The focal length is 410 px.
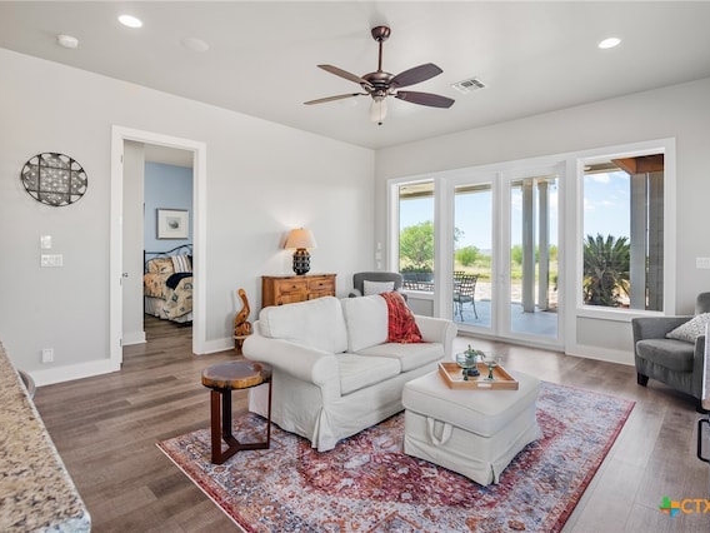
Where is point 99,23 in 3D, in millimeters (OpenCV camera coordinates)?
(-1933, -1841, 3166)

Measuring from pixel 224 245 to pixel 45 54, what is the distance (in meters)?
2.43

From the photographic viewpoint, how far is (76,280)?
13.3 feet

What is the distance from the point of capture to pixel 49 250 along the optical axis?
12.7 ft

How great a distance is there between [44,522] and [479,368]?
2.63m

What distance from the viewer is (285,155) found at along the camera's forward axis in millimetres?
5788

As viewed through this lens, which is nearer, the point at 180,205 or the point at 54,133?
the point at 54,133

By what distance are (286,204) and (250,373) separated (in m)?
3.68

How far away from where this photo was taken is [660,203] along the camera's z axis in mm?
4376

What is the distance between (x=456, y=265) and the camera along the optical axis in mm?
6283

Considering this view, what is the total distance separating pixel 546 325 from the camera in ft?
17.5

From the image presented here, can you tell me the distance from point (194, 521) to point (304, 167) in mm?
4874

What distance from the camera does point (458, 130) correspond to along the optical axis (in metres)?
5.93

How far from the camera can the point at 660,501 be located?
2058 millimetres

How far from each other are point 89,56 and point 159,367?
3029mm

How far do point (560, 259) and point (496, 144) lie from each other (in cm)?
177

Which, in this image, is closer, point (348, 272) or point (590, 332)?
point (590, 332)

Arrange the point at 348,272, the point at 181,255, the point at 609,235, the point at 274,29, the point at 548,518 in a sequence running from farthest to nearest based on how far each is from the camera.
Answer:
the point at 181,255
the point at 348,272
the point at 609,235
the point at 274,29
the point at 548,518

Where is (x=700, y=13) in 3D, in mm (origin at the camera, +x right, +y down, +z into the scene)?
(2468, -1806, 2877)

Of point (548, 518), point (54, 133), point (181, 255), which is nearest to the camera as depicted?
point (548, 518)

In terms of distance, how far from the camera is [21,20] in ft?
10.3

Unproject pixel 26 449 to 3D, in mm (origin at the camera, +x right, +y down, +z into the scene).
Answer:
(-513, 287, 658)

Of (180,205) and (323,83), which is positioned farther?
(180,205)
